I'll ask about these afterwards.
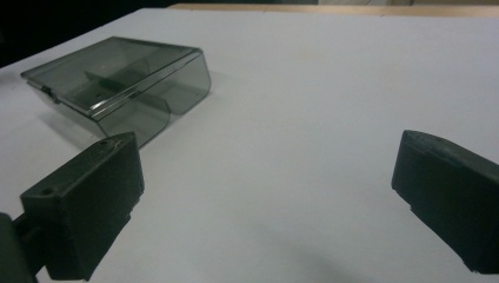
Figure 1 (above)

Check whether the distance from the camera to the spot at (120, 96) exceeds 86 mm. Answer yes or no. Yes.
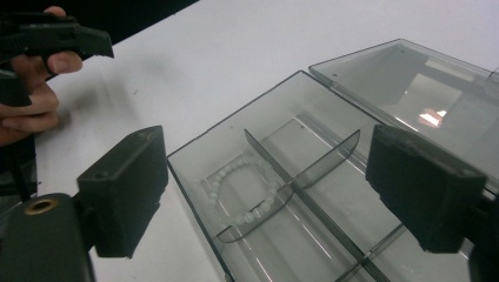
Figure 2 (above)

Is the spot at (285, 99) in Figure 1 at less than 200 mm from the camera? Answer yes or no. No.
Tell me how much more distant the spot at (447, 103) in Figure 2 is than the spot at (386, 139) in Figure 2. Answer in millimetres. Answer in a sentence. Depth difference is 115 mm.
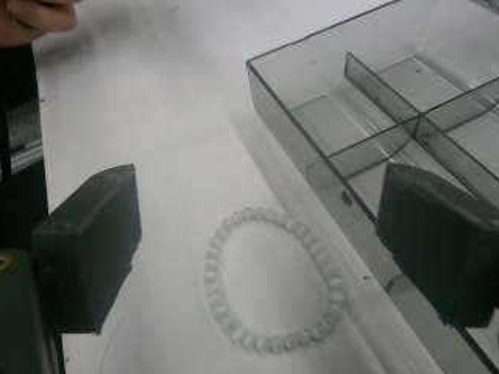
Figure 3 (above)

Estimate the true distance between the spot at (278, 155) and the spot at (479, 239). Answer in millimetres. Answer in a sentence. It comes to 131 mm.
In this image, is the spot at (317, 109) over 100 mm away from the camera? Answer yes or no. Yes.
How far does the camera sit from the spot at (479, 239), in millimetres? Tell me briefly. Close to 67 mm.
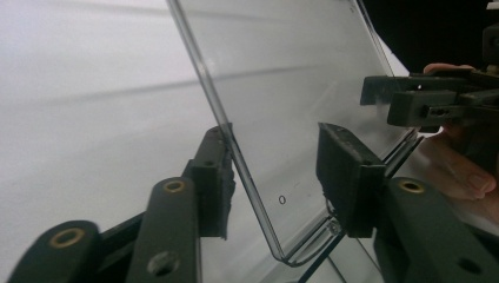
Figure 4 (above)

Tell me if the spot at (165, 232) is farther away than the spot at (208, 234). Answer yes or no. No.
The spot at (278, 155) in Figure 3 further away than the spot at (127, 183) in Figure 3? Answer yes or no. Yes.
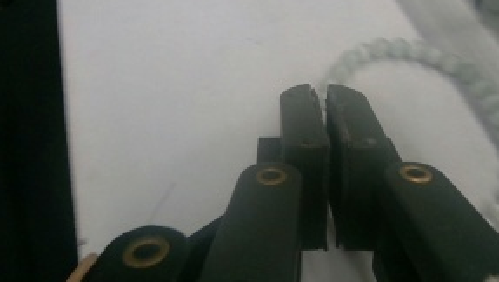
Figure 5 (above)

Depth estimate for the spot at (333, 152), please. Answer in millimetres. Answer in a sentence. The spot at (333, 152) sits about 83 mm away.
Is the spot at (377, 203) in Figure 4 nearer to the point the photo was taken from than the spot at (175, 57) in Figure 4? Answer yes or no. Yes.
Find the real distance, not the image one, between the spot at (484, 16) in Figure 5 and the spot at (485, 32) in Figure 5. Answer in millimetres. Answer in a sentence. I'd say 7 mm.
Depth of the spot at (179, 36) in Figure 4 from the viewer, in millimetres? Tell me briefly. About 183 mm from the camera.
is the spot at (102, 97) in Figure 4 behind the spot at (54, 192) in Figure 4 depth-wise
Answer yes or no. Yes.
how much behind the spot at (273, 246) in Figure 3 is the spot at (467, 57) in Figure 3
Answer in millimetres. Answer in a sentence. Depth difference is 54 mm.
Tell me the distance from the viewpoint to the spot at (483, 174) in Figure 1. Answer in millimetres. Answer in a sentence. It's about 56 mm away.
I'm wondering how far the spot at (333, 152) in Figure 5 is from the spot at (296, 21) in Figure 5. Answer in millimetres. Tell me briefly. roughly 63 mm
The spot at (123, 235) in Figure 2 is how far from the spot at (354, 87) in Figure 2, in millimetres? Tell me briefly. About 223 mm apart.
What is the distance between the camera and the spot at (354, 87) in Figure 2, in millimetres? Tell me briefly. Roughly 232 mm from the viewpoint.
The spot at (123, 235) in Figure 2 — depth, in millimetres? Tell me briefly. Somewhere near 65 mm.
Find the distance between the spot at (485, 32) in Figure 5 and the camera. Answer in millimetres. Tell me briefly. Maybe 112 mm.
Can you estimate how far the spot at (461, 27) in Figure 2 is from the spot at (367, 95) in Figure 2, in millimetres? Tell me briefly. Around 127 mm, point to point.
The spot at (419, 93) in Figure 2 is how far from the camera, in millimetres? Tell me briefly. About 212 mm from the camera.
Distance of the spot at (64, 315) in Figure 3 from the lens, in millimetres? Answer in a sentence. It's about 67 mm away.
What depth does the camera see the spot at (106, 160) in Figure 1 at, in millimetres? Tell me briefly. 71 mm from the camera.
